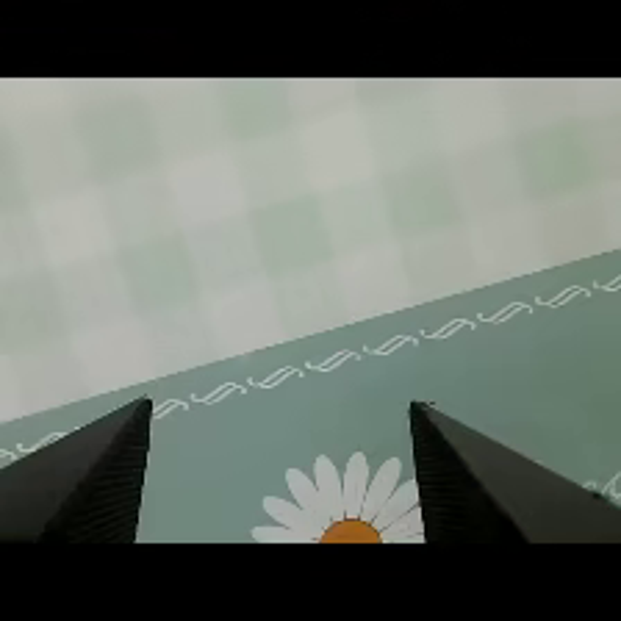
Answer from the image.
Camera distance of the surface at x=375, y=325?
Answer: ~38.6 cm
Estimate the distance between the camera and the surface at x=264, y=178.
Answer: ~37.7 cm
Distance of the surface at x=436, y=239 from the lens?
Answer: ~38.2 cm
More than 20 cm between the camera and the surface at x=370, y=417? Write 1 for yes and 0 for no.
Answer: 1
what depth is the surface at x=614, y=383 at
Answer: ~39.1 cm
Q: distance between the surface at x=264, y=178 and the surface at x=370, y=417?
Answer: ~15.1 cm
